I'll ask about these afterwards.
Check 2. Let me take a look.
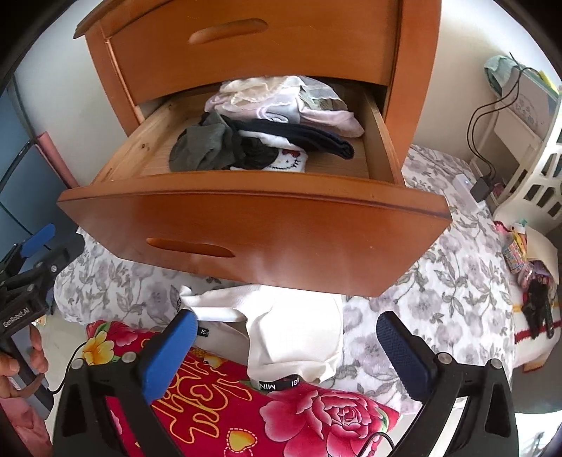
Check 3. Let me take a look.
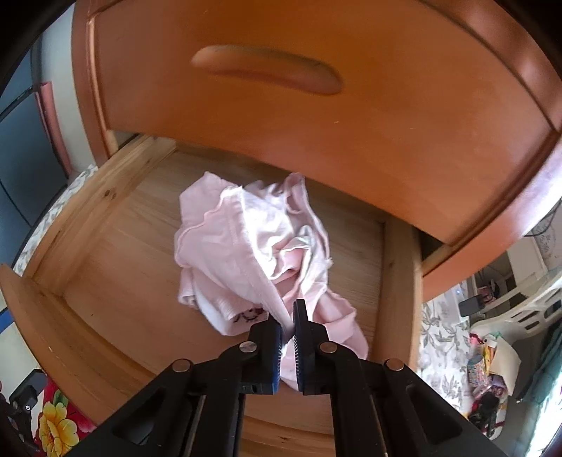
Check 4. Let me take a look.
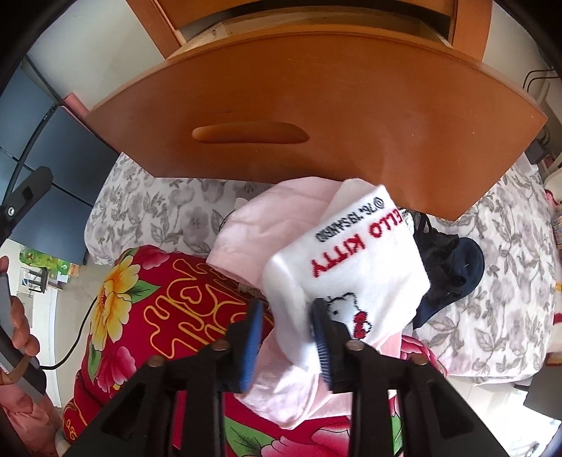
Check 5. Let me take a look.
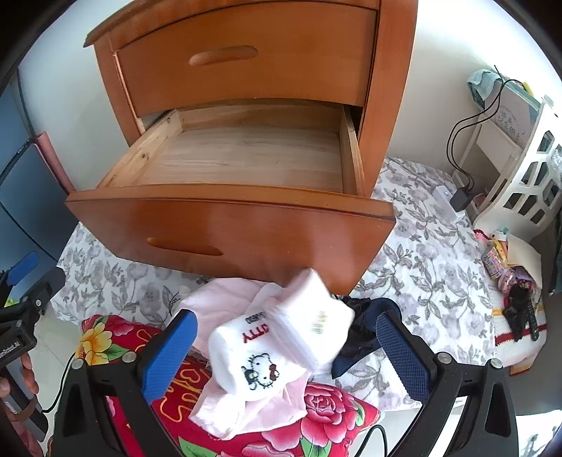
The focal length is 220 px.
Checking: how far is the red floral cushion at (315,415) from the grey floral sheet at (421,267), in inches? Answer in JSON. {"estimate_in": 14.7}
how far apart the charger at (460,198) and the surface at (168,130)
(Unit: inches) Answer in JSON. {"estimate_in": 28.3}
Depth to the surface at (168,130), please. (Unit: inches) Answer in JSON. {"estimate_in": 13.8}
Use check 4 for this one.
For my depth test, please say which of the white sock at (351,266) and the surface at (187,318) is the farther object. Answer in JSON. {"estimate": "surface at (187,318)"}
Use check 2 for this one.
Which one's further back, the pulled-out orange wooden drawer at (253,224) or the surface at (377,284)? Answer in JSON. {"estimate": "surface at (377,284)"}
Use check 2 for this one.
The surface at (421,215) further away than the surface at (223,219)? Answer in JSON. {"estimate": false}
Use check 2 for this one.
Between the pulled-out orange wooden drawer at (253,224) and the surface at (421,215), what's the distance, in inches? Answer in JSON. {"estimate_in": 3.9}
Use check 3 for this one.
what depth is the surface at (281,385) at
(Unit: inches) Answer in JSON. {"estimate_in": 6.5}
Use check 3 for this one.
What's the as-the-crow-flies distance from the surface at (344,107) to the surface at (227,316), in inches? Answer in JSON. {"estimate_in": 5.6}
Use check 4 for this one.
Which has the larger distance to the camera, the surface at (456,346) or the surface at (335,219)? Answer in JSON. {"estimate": "surface at (456,346)"}
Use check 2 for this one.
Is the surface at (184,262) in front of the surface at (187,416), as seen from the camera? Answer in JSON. {"estimate": false}
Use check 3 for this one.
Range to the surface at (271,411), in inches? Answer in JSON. {"estimate_in": 5.9}
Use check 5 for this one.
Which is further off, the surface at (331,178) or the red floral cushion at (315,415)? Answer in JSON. {"estimate": "surface at (331,178)"}
